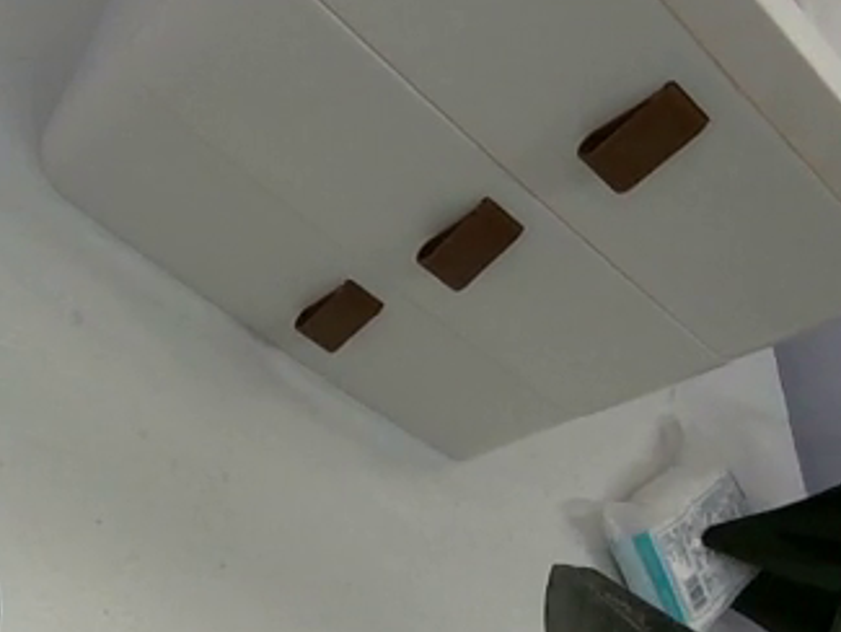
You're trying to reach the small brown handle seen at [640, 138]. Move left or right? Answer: right
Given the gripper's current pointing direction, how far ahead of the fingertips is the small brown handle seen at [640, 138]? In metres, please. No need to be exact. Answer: 0.21 m
